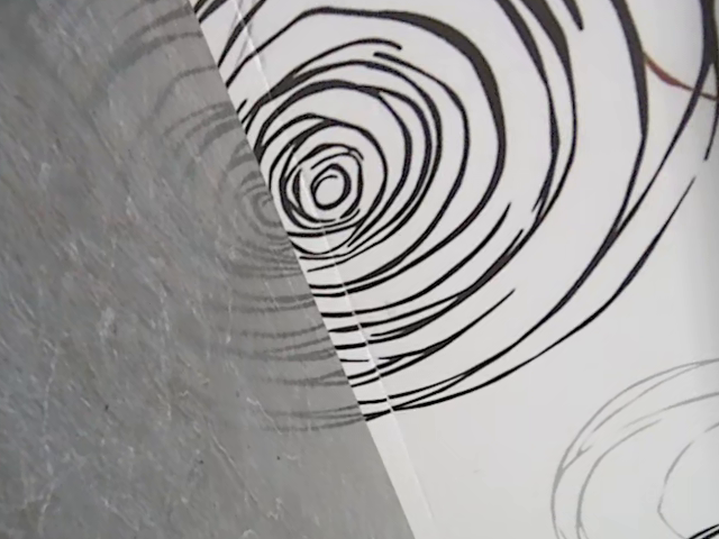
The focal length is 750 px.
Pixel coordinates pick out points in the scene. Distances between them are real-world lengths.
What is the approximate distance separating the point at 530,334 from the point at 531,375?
2.8 cm

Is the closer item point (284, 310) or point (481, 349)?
point (284, 310)

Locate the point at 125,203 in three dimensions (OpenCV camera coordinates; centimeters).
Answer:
(-6.0, -1.6, 18.8)

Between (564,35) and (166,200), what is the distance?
8.45 inches

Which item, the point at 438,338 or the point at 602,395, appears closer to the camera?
the point at 438,338

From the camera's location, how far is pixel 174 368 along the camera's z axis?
191 mm

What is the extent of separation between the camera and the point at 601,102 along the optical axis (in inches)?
15.15

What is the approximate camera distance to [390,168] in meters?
0.389

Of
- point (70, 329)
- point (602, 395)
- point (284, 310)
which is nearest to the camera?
point (70, 329)

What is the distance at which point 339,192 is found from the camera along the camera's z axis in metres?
0.391

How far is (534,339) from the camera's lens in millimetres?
451

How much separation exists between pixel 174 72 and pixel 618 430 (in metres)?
0.349

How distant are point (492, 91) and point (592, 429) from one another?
0.213 meters

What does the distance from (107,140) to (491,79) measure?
8.78 inches

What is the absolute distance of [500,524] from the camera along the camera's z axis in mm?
527

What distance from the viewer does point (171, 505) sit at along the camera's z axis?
0.168 metres

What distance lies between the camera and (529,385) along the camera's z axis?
467 millimetres

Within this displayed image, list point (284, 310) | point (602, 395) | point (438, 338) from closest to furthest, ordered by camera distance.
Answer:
point (284, 310) → point (438, 338) → point (602, 395)

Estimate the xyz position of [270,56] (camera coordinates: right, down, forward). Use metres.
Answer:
(-0.043, -0.086, 0.352)

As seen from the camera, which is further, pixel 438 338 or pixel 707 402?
pixel 707 402

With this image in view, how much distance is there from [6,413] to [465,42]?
28.8 cm

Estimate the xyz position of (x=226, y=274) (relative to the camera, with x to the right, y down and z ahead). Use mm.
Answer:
(-45, 2, 251)

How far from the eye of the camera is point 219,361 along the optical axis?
224 millimetres
